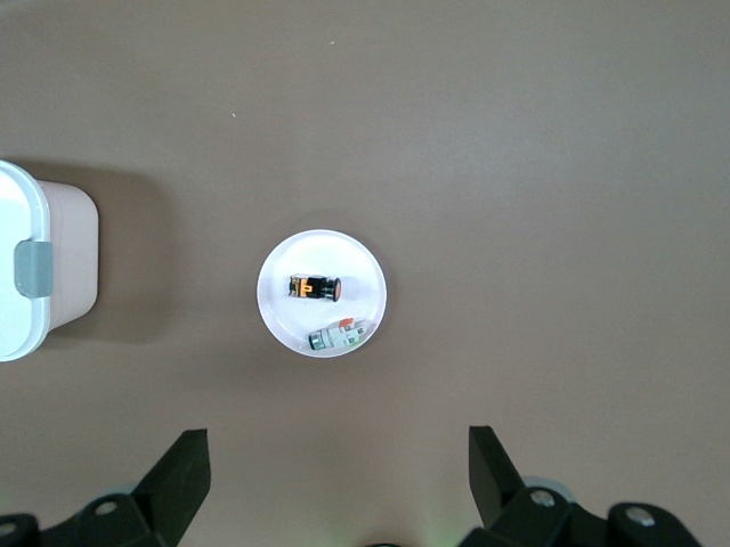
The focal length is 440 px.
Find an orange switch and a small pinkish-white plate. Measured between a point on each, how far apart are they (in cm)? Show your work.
Orange switch: at (314, 288), depth ≈ 60.5 cm
Small pinkish-white plate: at (280, 313), depth ≈ 64.9 cm
Offset in the image plane ≈ 6.8 cm
Depth offset = 64.9 - 60.5 = 4.4 cm
Total distance = sqrt(offset in the image plane^2 + depth offset^2) = sqrt(6.8^2 + 4.4^2) = 8.1 cm
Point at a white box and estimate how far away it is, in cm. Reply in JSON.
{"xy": [23, 331], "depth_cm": 50.9}
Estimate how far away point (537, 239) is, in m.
0.616
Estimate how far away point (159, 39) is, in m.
0.608
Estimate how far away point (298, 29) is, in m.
0.595
